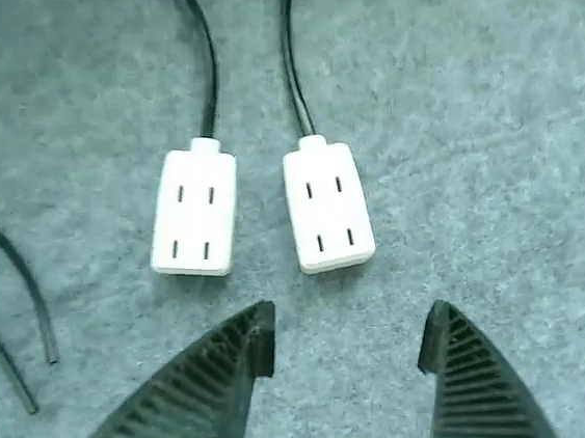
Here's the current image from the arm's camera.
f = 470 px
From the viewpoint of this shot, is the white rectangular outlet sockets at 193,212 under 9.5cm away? No.
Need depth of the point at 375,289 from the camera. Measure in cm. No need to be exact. 20cm.
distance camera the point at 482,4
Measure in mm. 220mm.
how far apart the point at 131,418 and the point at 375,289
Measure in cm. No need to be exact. 13cm.
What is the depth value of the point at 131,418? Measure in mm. 84mm.
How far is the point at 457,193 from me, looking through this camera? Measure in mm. 205mm.
